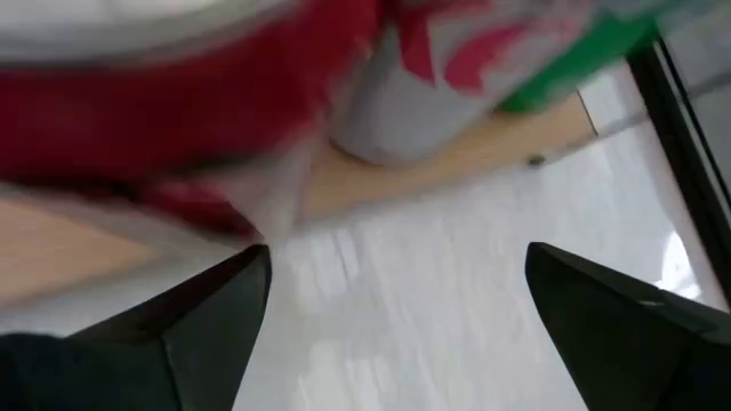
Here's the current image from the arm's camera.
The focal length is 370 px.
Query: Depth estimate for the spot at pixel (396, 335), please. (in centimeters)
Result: 19.0
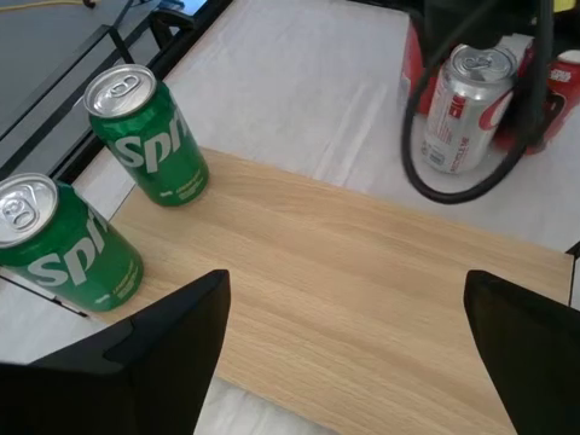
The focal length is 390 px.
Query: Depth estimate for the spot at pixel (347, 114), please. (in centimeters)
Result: 49.6
